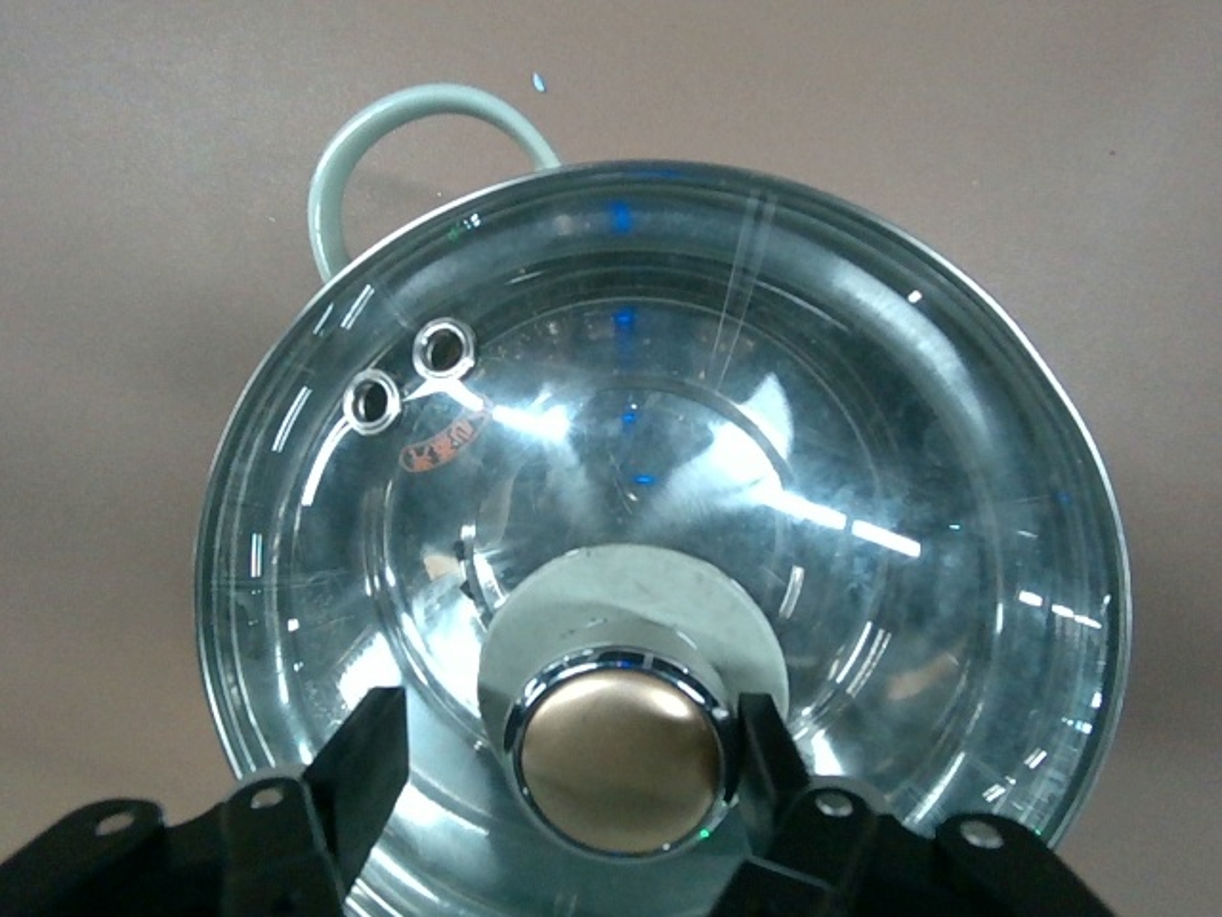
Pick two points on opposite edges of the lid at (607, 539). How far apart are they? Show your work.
Physical size ~ 22.9 cm
Edge pixels: (201, 539), (1121, 539)
Size in the image = 1121 - 201 = 920 px
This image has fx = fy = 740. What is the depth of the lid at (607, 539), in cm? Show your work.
Depth = focal length * physical size / size in the image = 740 * 22.9 / 920 = 18.4 cm
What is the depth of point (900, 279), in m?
0.171
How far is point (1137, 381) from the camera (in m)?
0.309
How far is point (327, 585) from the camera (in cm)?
21.1
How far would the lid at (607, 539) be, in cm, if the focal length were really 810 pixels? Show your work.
Depth = focal length * physical size / size in the image = 810 * 22.9 / 920 = 20.2 cm
